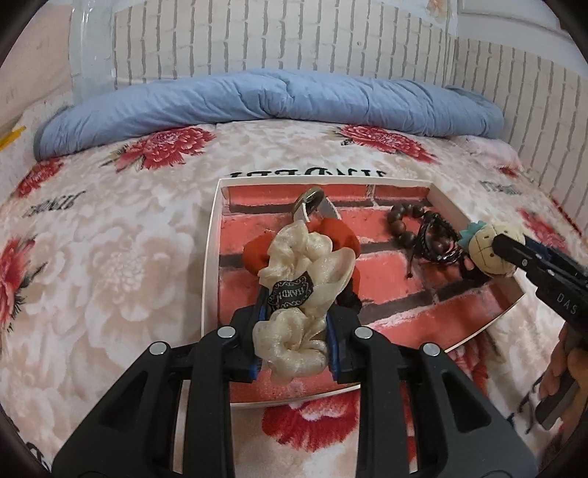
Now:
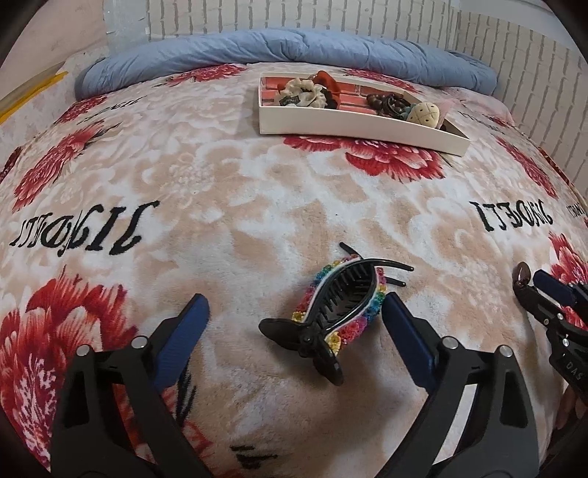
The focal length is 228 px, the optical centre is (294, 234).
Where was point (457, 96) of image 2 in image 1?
[466, 148]
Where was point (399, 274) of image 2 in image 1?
out of view
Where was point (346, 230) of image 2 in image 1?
out of view
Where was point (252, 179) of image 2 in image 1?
out of view
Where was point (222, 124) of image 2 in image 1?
hidden
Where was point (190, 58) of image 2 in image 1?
[147, 119]
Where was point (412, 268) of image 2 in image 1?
out of view
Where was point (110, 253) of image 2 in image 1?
out of view
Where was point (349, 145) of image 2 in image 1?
hidden
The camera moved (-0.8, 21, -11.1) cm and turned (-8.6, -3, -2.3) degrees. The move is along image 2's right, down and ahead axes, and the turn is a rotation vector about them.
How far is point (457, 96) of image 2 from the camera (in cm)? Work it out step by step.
Same point in image 1: (466, 148)
Lens distortion: too large to triangulate
Estimated depth ≈ 65.4 cm
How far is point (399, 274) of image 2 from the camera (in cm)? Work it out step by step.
Same point in image 1: out of view, so can't triangulate
Estimated depth ≈ 13.7 cm
